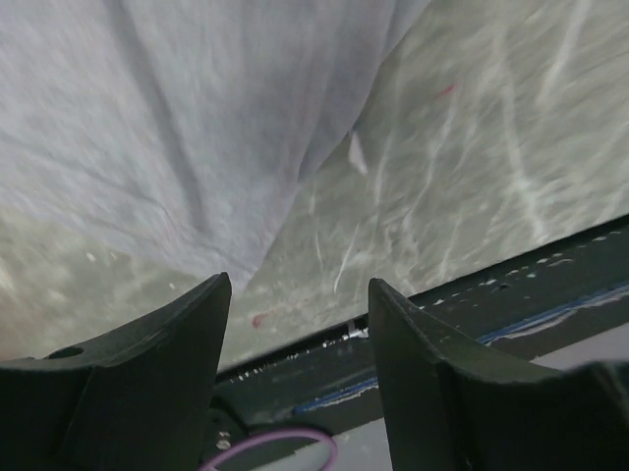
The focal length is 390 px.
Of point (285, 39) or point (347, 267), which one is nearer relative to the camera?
point (285, 39)

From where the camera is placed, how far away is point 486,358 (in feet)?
0.24

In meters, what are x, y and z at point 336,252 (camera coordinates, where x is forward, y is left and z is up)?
(0.228, -0.014, -0.009)

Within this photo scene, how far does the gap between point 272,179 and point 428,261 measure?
116 millimetres

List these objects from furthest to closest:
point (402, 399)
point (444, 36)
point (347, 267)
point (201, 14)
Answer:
1. point (347, 267)
2. point (444, 36)
3. point (201, 14)
4. point (402, 399)

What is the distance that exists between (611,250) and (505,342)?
10.1 centimetres

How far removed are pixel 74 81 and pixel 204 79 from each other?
0.05 m

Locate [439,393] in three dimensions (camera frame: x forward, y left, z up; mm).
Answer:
(66, -22, -27)

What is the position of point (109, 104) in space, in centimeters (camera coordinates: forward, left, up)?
(16.0, 8.5, 5.6)

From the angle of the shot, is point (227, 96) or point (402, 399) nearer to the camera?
point (402, 399)

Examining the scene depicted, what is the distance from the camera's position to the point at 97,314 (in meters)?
0.22

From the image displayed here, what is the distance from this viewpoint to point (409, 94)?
18.1 centimetres

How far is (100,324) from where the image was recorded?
22.7 cm

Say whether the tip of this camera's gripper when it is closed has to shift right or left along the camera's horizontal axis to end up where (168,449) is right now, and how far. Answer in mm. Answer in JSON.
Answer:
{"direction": "left", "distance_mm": 28}

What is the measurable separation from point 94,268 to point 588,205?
29.8 cm

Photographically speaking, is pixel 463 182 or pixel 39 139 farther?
pixel 463 182

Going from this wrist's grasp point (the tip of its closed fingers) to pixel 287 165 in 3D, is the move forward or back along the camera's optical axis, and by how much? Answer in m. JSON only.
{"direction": "forward", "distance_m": 0.041}

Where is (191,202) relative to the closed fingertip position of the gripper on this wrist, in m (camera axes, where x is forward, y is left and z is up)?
(0.043, 0.055, 0.035)

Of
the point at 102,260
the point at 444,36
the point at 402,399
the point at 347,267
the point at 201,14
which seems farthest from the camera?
the point at 347,267

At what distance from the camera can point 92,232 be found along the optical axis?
0.19 meters

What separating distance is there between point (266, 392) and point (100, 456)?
23.6 centimetres

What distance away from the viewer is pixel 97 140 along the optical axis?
0.17m

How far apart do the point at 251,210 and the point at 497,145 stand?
13.7 cm

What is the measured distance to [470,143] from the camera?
202 millimetres

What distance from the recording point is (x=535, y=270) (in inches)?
10.59

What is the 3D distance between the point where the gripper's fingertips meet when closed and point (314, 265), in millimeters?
82

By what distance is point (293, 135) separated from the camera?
18.2cm
